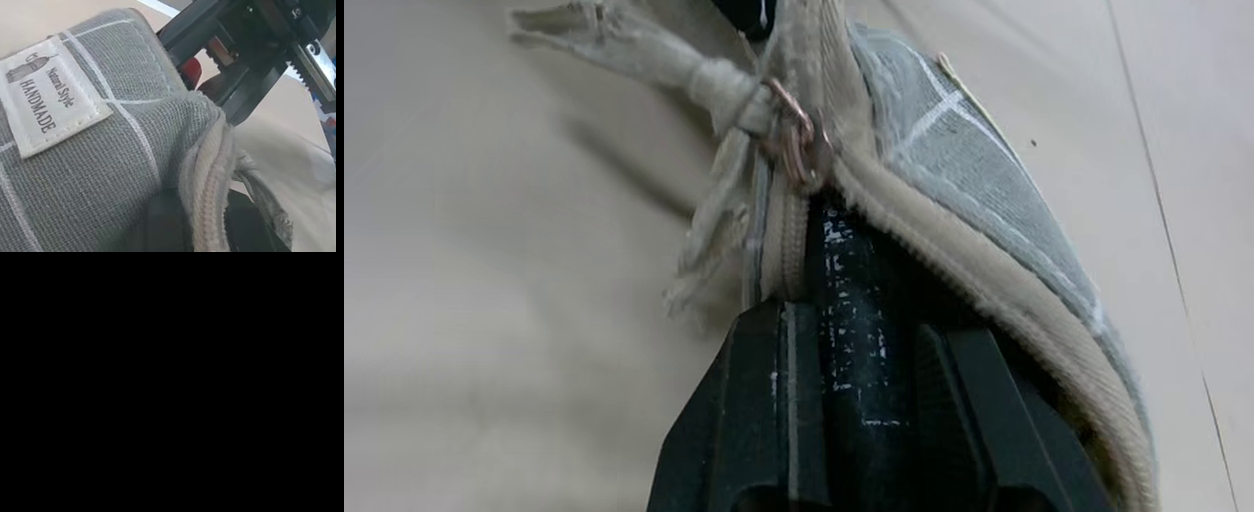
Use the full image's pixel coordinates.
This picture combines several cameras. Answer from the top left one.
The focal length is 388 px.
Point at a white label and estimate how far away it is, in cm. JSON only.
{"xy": [48, 92], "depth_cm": 10.9}
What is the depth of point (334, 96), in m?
0.161
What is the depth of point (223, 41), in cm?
16.2
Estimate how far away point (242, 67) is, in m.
0.158
